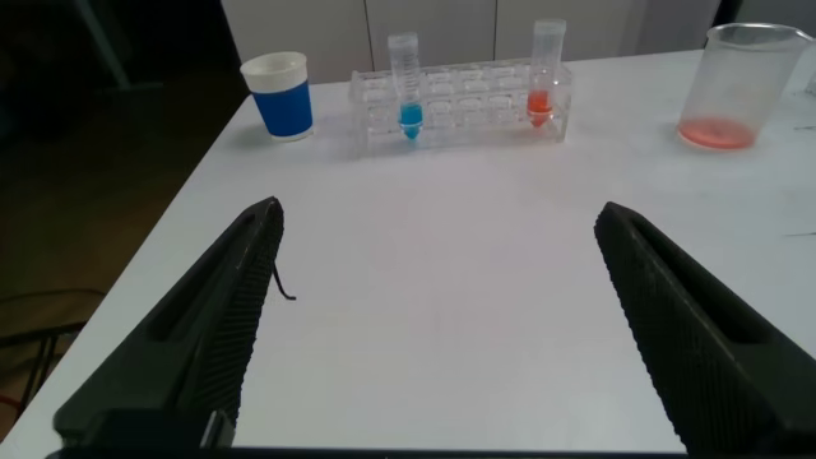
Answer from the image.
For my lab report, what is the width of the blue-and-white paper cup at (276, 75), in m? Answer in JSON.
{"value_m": 0.063}
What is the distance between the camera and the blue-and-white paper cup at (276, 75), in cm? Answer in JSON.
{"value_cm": 46.5}
